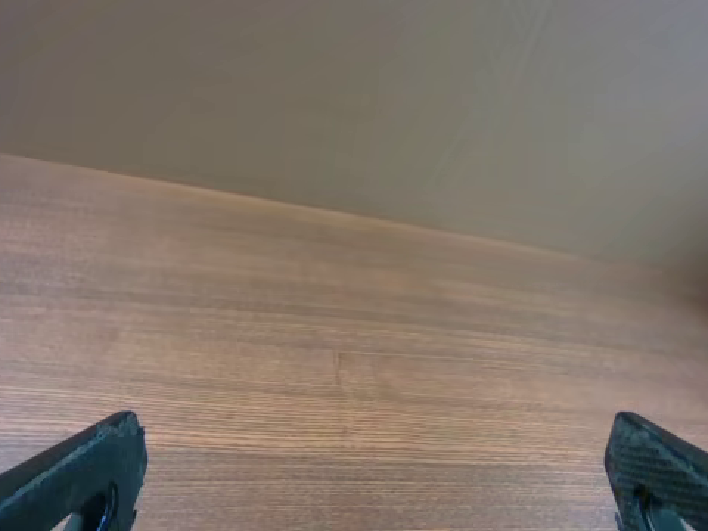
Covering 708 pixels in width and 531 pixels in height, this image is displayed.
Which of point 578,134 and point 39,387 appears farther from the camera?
point 578,134

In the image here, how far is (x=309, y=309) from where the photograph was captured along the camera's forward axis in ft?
1.418

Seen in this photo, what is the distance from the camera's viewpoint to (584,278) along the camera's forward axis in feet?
2.098

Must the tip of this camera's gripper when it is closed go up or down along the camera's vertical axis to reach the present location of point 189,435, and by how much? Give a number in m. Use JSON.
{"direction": "down", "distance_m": 0.068}

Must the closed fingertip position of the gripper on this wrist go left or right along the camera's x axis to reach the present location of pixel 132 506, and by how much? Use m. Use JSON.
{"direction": "left", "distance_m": 0.047}

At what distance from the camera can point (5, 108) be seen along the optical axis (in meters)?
0.533

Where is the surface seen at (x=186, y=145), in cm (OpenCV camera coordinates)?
(-19.5, -14.1, 57.2)

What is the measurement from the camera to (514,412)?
0.374m

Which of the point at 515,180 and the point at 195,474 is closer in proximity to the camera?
the point at 195,474

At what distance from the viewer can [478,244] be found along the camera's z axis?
2.140 feet

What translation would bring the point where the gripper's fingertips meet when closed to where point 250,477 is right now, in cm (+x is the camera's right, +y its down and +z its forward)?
(-6.3, 8.7, 18.1)

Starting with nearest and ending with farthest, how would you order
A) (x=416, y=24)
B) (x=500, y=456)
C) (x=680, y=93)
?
(x=500, y=456) → (x=416, y=24) → (x=680, y=93)

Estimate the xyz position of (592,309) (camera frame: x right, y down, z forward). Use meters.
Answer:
(0.289, 0.053, 0.562)

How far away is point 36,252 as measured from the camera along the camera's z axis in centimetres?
41.1

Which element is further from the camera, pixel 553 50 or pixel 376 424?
pixel 553 50

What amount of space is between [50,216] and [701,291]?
86.3 cm

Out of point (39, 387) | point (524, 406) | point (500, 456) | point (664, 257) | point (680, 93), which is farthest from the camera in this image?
point (664, 257)

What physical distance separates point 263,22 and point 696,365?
601 millimetres

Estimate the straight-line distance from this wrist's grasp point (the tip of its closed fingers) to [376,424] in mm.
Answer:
249

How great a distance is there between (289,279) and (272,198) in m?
0.185

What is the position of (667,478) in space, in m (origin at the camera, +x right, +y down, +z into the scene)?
(0.050, 0.034, 0.073)

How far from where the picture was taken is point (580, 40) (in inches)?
21.24

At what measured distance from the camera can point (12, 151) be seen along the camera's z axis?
1.828 feet

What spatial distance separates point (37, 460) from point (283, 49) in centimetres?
52.2

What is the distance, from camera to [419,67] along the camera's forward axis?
0.543m

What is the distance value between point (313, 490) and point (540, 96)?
1.692 feet

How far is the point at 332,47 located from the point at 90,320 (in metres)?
0.367
